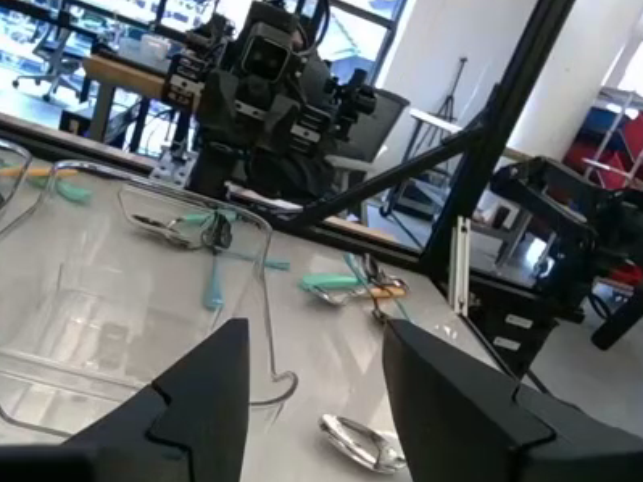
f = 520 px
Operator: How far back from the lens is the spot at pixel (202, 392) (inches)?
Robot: 3 inches or so.
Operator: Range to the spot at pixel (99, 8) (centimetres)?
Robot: It's about 384 centimetres away.
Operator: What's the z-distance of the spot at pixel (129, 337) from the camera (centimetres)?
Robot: Estimated at 38 centimetres.
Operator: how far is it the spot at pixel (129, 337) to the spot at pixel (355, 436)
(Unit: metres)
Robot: Around 0.18 metres.
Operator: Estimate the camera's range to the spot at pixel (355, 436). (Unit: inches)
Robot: Around 14 inches.
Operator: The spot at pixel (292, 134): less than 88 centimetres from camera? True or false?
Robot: True.
